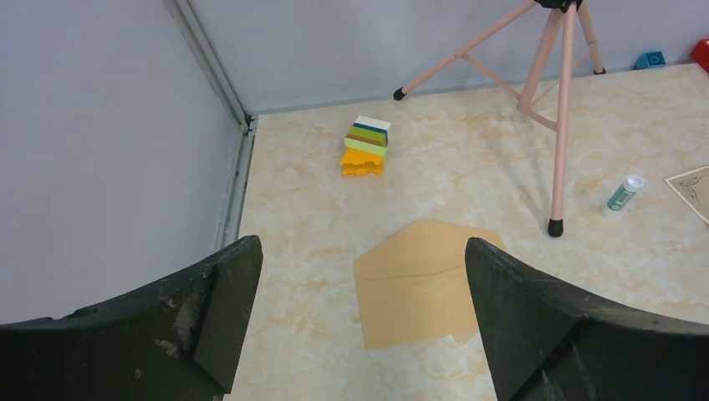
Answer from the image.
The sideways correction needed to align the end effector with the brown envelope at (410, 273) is 2.8 inches right.
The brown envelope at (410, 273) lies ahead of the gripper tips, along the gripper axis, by 6.7 inches.
